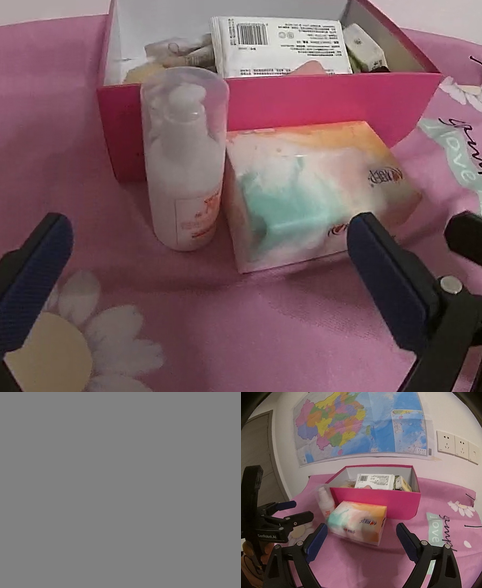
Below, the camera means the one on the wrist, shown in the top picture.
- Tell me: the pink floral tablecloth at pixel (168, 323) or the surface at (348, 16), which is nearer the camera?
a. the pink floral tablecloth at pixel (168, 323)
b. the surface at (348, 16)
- a
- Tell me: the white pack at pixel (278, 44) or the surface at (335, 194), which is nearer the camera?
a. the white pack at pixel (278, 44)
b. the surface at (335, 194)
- b
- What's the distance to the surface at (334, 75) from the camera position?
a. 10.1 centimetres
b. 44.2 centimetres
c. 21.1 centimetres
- c
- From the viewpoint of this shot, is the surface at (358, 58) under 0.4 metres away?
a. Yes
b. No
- a
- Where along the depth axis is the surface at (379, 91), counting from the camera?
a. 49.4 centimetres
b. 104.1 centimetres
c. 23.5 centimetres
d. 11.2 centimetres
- c
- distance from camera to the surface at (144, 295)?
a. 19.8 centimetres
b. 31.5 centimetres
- a
